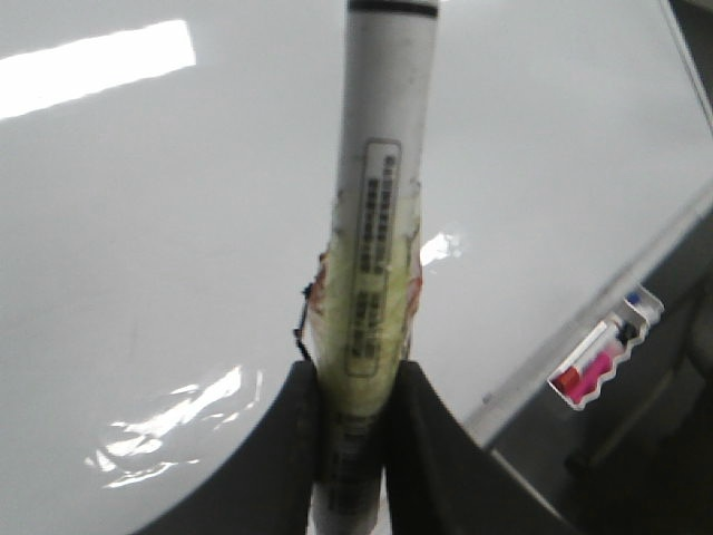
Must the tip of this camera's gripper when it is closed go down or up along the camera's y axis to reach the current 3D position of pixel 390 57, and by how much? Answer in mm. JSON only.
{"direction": "up", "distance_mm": 58}

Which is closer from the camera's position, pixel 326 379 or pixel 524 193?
pixel 326 379

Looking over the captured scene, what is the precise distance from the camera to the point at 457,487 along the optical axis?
7.1 centimetres

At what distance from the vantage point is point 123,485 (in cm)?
20.7

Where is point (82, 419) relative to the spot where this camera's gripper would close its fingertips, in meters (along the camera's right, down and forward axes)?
(-0.100, 0.031, 0.087)

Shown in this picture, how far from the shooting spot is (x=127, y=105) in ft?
0.775

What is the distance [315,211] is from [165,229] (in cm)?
7.9

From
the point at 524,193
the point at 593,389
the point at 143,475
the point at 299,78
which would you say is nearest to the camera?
the point at 143,475

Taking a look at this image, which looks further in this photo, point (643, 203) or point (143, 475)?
point (643, 203)

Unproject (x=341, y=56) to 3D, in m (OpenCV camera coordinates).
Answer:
(-0.009, -0.109, 0.317)

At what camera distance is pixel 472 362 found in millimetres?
338

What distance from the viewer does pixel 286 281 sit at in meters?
0.267

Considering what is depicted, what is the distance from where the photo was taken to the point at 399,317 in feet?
0.285

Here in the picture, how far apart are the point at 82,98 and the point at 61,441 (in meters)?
0.133

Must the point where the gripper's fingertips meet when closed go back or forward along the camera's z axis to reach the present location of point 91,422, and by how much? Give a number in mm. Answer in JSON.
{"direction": "forward", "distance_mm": 89}

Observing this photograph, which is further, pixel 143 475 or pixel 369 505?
pixel 143 475

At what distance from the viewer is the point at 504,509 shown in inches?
2.60

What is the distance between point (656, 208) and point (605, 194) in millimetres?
90

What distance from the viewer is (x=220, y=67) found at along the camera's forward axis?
26.7 cm

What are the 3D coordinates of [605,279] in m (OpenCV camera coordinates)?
(0.201, 0.028, 0.448)

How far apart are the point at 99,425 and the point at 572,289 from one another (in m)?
0.335

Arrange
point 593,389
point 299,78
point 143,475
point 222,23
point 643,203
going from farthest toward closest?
point 593,389, point 643,203, point 299,78, point 222,23, point 143,475

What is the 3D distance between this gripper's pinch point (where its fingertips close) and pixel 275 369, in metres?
0.145

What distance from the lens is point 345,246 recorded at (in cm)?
8.1

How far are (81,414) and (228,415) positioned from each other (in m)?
0.058

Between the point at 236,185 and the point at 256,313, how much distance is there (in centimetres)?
6.1

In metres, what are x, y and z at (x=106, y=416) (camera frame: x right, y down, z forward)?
(-0.094, 0.064, 0.208)
